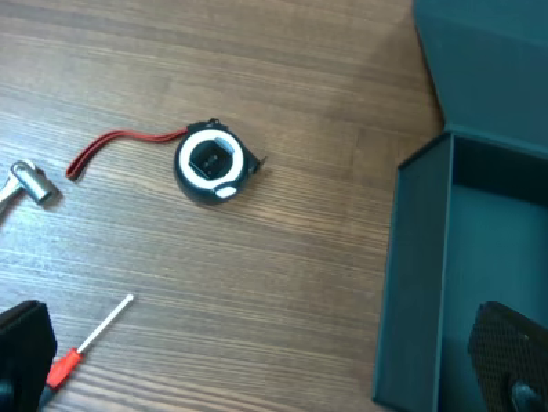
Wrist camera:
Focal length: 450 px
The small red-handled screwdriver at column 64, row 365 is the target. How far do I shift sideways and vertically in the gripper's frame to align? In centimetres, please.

12.9 centimetres left; 17.0 centimetres down.

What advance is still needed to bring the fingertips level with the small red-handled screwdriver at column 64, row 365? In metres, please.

Roughly 0.129 metres.

